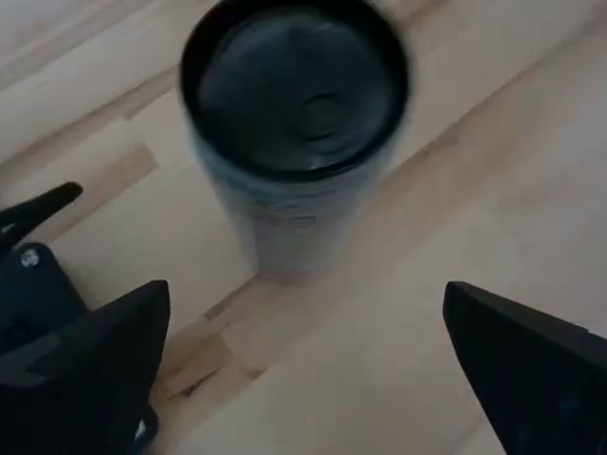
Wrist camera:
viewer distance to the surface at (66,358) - 6.0 cm.
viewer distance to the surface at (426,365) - 23.1 cm.
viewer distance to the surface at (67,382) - 5.9 cm.
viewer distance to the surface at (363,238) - 24.8 cm.
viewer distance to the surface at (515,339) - 8.2 cm.
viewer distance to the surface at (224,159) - 9.0 cm.
